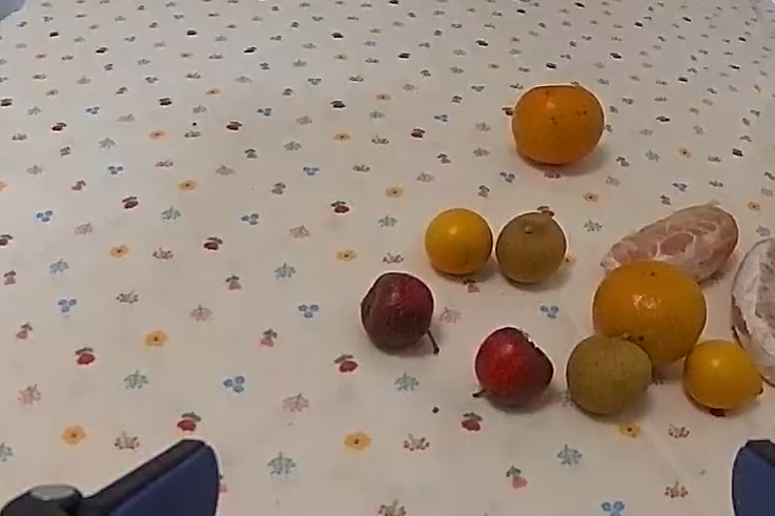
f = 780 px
Query: Not the length, the width: how wide is the large orange at (554,121)? Answer in a sentence.
Result: From the image, the width of the large orange at (554,121) is estimated at 1.7 in.
Query: Not the length, the width: how wide is the small brownish-green fruit at (607,373)? Answer in a sentence.
Result: From the image, the width of the small brownish-green fruit at (607,373) is estimated at 1.1 in.
Query: What's the distance from my viewpoint to the large orange at (554,121)? Answer in a sentence.
Result: Seen from the camera, the large orange at (554,121) lies at a depth of 13.7 in.
